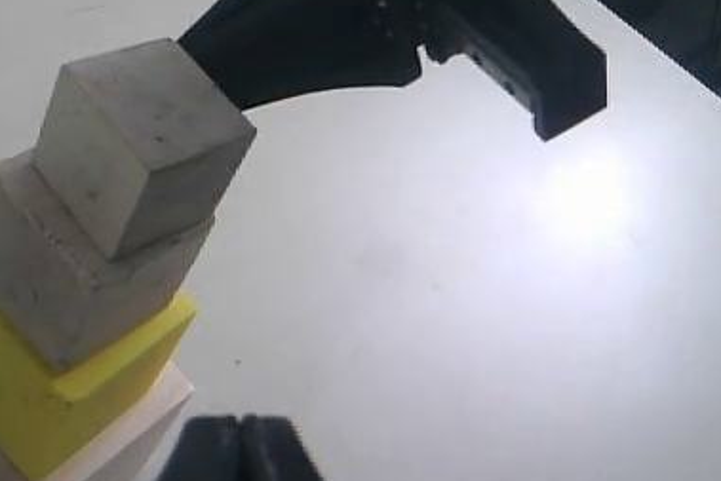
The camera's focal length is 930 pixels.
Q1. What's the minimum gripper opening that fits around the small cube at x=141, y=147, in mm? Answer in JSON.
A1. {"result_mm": 52}

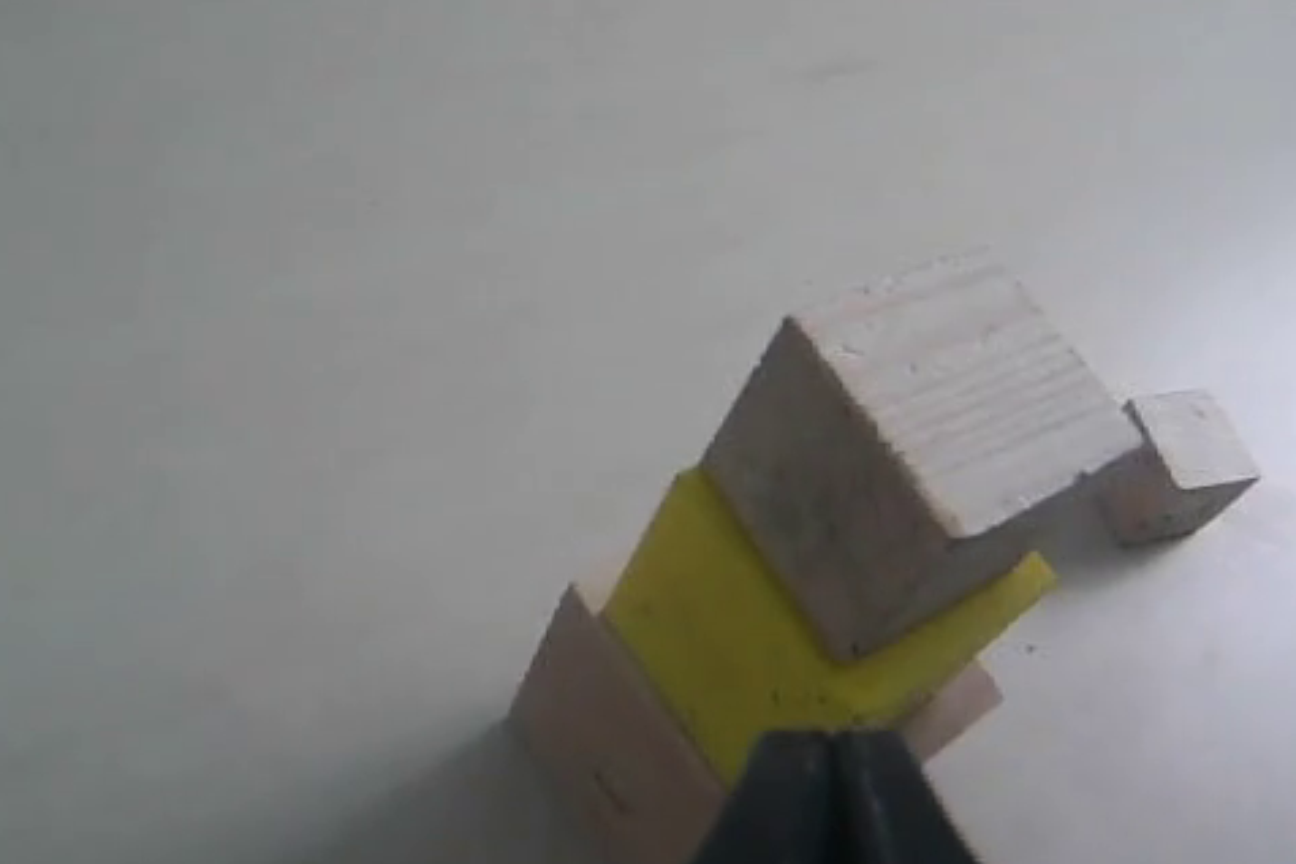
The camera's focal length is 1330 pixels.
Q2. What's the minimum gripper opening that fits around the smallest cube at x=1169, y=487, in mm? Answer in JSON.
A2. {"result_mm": 51}

